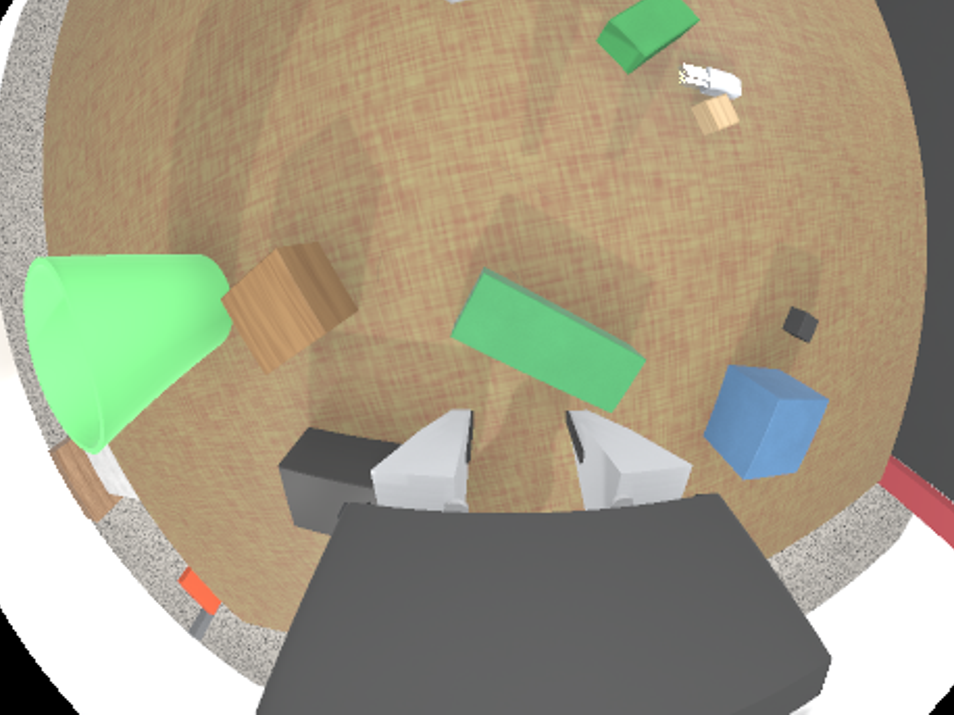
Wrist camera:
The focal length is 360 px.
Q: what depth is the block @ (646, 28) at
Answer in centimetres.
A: 12.7
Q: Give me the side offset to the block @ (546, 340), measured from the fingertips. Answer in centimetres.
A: 1.5 to the right
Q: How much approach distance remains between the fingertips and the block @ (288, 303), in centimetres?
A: 2.1
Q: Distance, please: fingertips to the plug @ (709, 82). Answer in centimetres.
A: 19.6
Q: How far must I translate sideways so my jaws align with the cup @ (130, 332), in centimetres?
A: 15.8 to the left
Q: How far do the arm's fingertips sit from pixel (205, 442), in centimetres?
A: 25.7
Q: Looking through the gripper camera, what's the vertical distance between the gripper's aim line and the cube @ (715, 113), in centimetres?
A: 13.3 up
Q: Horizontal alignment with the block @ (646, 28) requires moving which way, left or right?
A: right
